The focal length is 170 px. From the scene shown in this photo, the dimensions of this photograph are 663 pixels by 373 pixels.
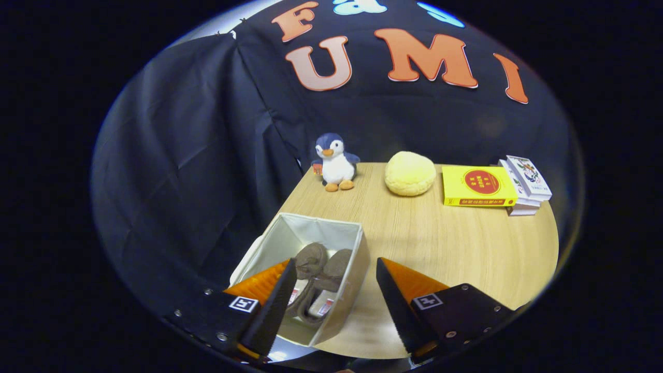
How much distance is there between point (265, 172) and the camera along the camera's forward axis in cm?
94.9

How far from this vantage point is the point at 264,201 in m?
1.007

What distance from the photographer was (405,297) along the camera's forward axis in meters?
0.076

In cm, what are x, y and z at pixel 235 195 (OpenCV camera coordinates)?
(-54.0, 1.1, 80.3)

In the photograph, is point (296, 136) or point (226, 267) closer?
point (226, 267)

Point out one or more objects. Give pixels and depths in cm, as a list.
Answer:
- open storage box (339, 233): 33.6 cm

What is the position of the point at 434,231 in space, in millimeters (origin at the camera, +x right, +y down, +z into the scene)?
(268, 119, 399)

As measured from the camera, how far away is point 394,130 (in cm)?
66.3

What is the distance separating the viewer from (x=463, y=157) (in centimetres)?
58.1

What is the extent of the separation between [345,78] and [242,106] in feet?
1.822

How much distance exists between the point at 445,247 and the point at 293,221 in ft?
1.274

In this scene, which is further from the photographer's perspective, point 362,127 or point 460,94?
point 362,127

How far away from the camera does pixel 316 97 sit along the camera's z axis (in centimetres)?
69.0

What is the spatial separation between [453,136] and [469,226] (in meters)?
0.431

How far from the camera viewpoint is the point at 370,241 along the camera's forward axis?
437 millimetres

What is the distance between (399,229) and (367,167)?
0.336 metres

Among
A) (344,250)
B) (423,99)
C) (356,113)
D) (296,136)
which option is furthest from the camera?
(296,136)

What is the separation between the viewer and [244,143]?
80.2 cm
